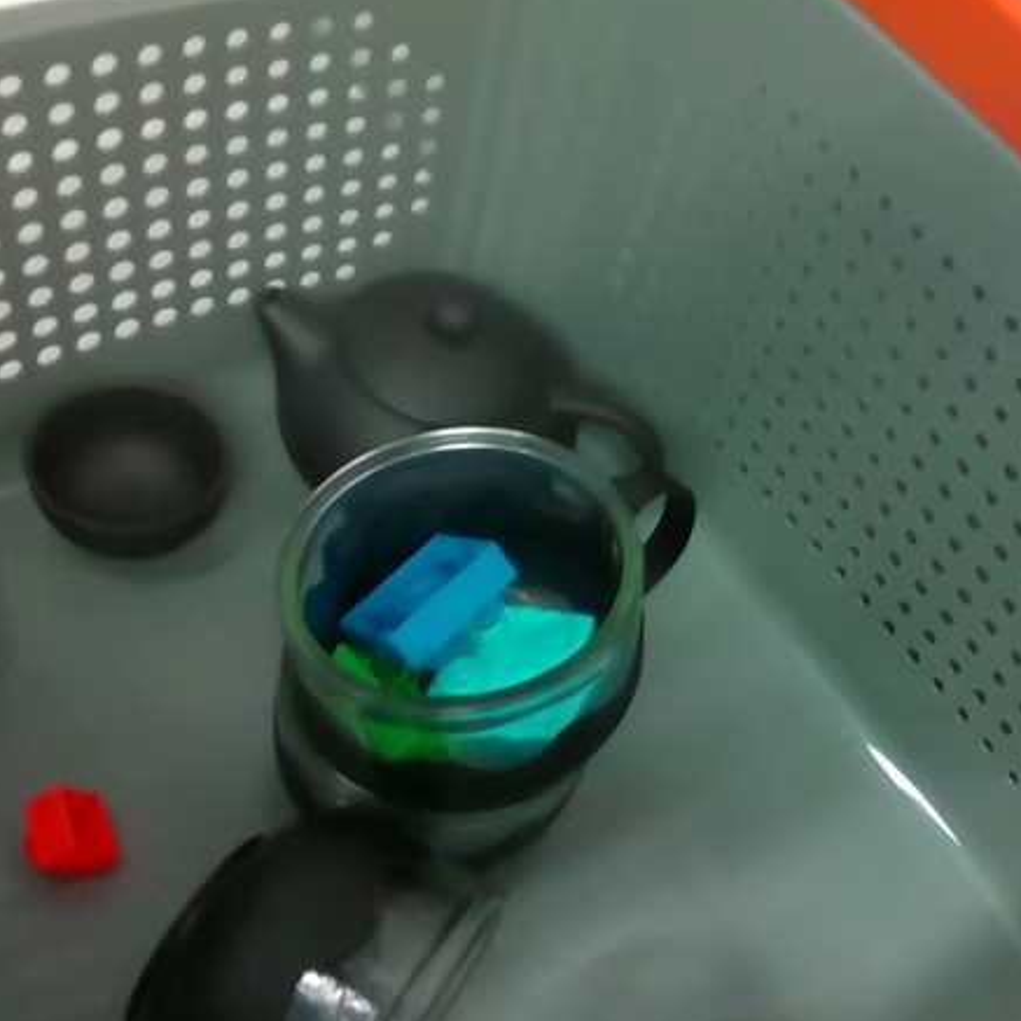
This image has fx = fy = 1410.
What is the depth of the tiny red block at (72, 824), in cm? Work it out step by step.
Actual size ~ 2.1 cm
Opposite edges: (72, 786), (72, 879)
Size in the image = 879 - 786 = 93 px
Depth = focal length * actual size / size in the image = 1410 * 2.1 / 93 = 31.8 cm
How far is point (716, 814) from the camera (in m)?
0.378
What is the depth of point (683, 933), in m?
0.357
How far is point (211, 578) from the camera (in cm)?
37.3
